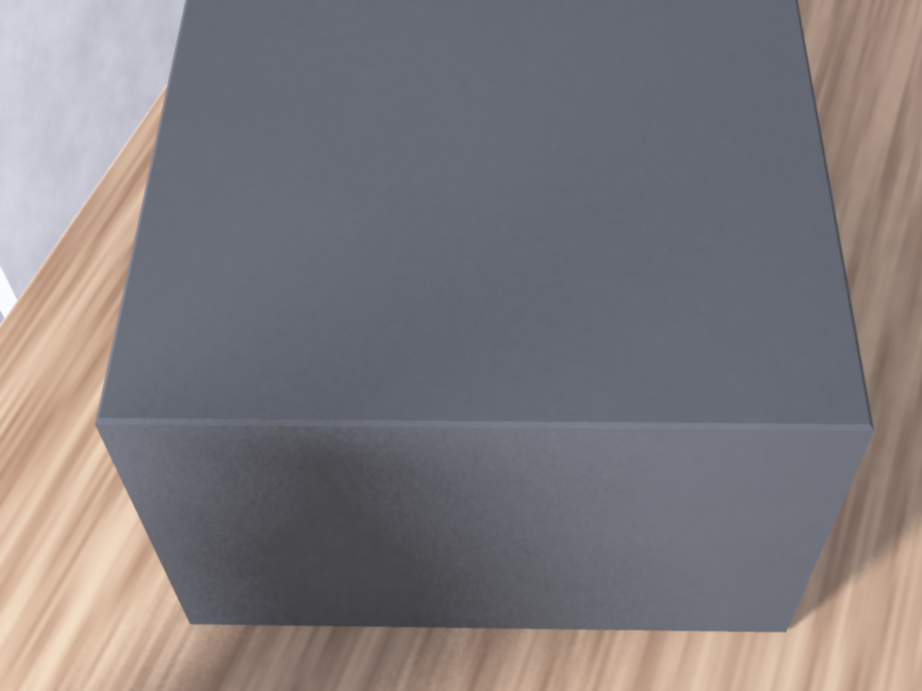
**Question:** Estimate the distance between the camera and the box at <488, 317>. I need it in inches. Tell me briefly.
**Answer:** Close to 9.6 inches.

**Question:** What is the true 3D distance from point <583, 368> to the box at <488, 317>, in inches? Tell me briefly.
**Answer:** Approximately 0.8 inches.

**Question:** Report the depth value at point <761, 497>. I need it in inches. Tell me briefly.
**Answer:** Approximately 9.8 inches.

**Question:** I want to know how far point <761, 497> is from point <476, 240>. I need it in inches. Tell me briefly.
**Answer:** Looks like 2.8 inches.

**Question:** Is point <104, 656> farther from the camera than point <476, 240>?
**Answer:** yes

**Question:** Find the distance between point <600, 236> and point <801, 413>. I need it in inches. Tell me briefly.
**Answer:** My estimate is 2.0 inches.

